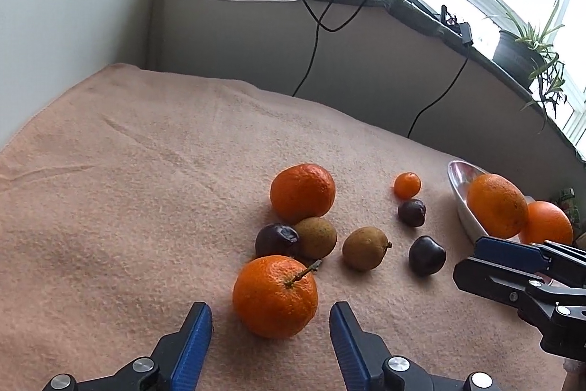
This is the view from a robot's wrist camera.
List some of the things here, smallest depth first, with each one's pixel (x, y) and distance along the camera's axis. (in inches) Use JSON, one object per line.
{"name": "dark purple fruit", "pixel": [273, 239], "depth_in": 5.8}
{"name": "brown round fruit", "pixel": [318, 238], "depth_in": 6.3}
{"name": "brown round fruit", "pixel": [364, 250], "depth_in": 6.4}
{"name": "dark purple fruit", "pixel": [426, 257], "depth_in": 7.0}
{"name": "dark purple fruit", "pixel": [412, 212], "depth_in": 8.3}
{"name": "small orange tomato", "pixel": [407, 185], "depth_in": 9.3}
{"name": "white bowl", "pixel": [461, 173], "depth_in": 11.0}

